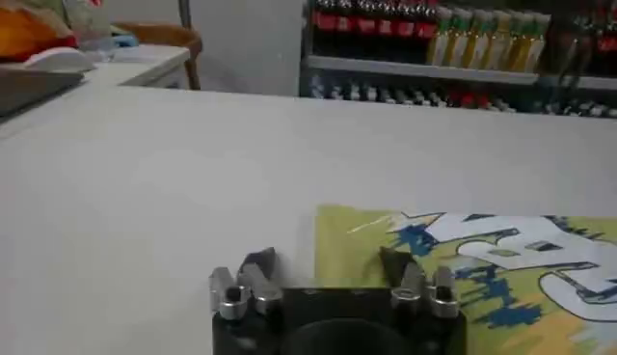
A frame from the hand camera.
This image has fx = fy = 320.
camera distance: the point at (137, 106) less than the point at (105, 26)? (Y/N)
Y
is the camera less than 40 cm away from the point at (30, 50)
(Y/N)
N
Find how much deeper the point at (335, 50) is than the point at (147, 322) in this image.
The depth gap between the point at (147, 322) and the farther point at (335, 50) is 104.2 cm.
